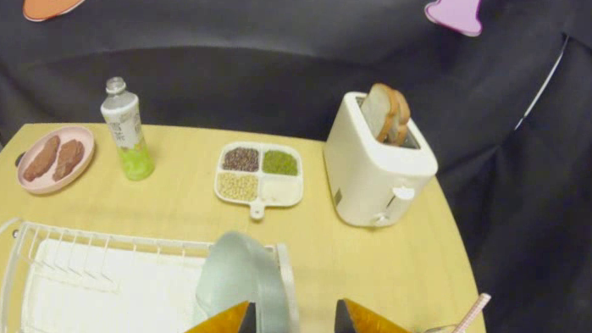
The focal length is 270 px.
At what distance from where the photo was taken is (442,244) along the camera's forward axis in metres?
0.495

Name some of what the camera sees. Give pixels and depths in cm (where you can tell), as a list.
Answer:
- tabletop [360,268]: 42.3 cm
- pink dish [57,159]
- divided tray [258,174]: 52.4 cm
- toaster [377,166]: 38.5 cm
- plate [246,285]
- rack [89,293]: 27.4 cm

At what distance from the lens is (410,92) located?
615 mm

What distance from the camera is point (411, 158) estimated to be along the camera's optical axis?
1.283ft

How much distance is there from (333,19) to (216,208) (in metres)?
0.487

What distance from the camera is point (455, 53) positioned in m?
0.522

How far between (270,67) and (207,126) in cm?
24.1

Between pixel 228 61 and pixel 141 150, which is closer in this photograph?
pixel 141 150

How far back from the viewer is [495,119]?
0.644 m

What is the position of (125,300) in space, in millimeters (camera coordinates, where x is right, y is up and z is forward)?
(-249, -210, 288)

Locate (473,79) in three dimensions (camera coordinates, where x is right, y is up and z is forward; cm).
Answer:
(45.6, 28.0, 56.5)

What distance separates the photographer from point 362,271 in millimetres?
417

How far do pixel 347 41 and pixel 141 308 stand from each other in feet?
2.200

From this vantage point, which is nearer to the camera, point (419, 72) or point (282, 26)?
point (282, 26)

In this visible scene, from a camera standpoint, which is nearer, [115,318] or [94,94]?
[115,318]

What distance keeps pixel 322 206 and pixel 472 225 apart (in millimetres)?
655

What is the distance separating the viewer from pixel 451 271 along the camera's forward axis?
44.1 cm

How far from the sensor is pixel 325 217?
19.36 inches
